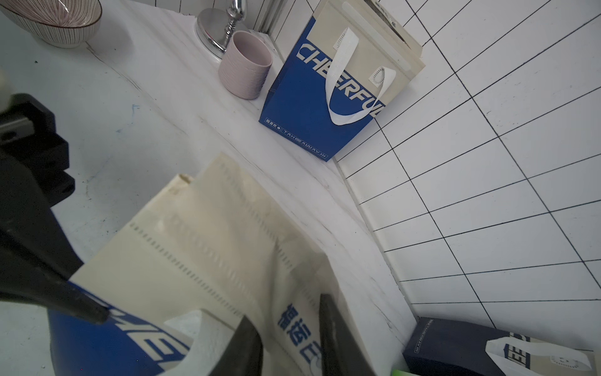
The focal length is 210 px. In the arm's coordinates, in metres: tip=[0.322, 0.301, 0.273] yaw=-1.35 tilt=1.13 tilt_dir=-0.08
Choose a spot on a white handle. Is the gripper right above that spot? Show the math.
White handle: at (349, 42)
Where the gripper would land: (293, 307)
Error right in the picture ≈ 0.107 m
Error up in the picture ≈ 0.362 m
Picture right, in the arm's axes = (cos(yaw), sin(yaw)) = (cos(-1.35), sin(-1.35)) = (0.219, -0.976)
Picture up, in the arm's axes = (-sin(yaw), cos(yaw)) = (0.976, 0.219)
Move = error right · picture right + error up · picture up = 0.107 · (0.219, -0.976) + 0.362 · (0.976, 0.219) = (0.377, -0.025) m
New position = tip + move = (0.322, 0.301) + (0.377, -0.025) = (0.699, 0.276) m
Length of the move = √(0.377² + (-0.025)²) = 0.378 m
Lined up (within 0.02 m)? 0.378 ≥ 0.02, so no
